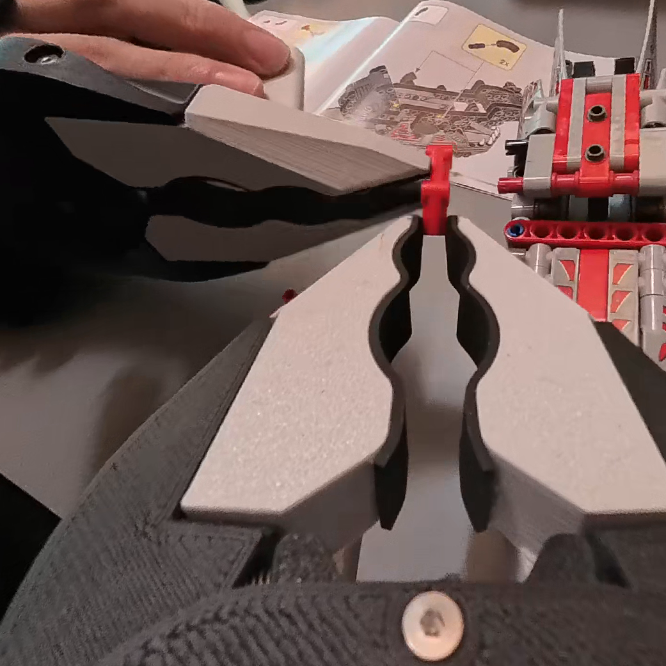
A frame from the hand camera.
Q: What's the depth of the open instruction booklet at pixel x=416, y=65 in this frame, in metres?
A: approximately 0.308 metres
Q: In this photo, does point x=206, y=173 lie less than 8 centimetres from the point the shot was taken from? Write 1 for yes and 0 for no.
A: 0
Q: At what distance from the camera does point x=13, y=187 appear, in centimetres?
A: approximately 17.6 centimetres
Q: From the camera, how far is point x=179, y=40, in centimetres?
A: approximately 16.3 centimetres
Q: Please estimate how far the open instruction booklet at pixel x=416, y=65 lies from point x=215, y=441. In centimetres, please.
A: approximately 30.4 centimetres
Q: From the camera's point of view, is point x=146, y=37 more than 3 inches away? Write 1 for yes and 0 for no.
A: 1
